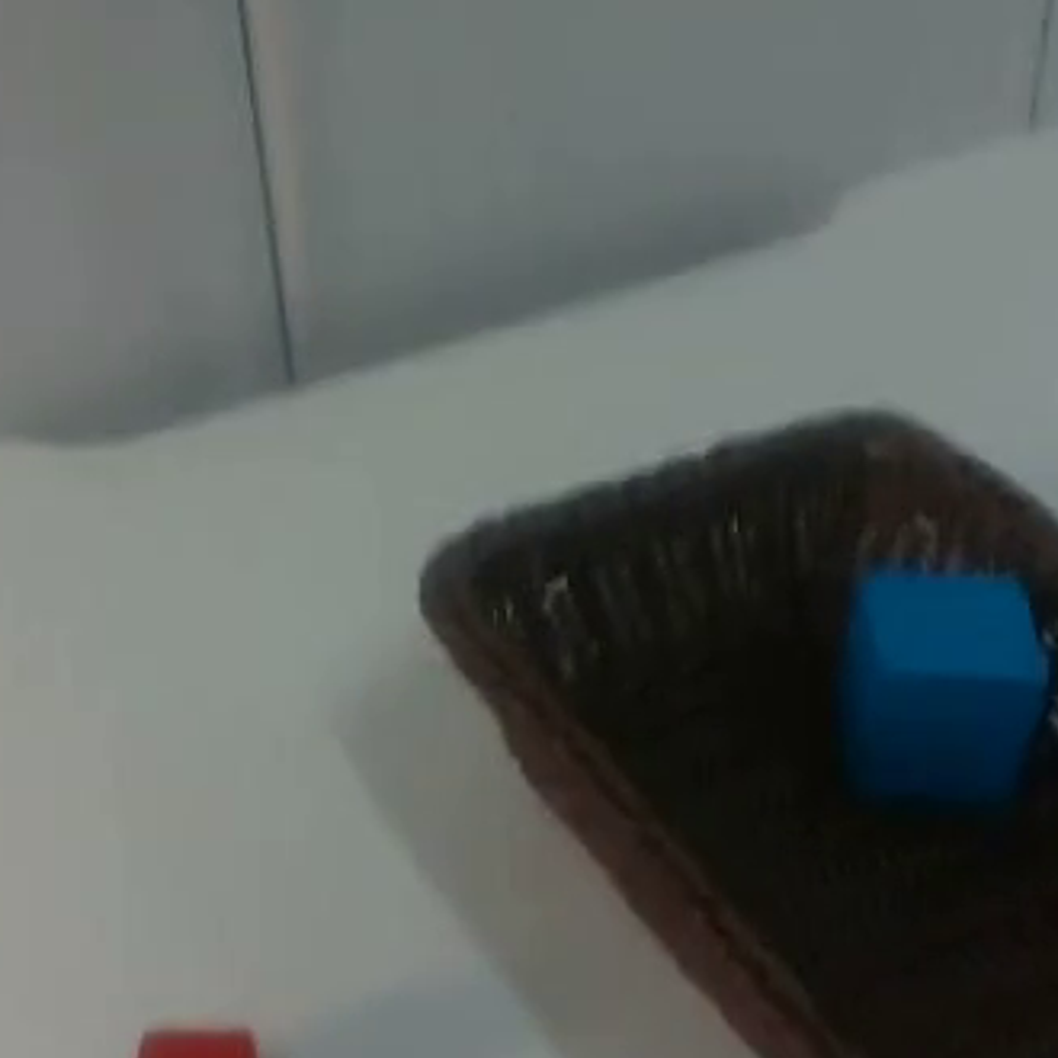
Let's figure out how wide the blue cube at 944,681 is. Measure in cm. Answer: 6.4 cm
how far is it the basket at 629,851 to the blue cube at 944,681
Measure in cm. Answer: 11.5 cm
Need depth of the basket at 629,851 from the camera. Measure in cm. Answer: 50.2 cm
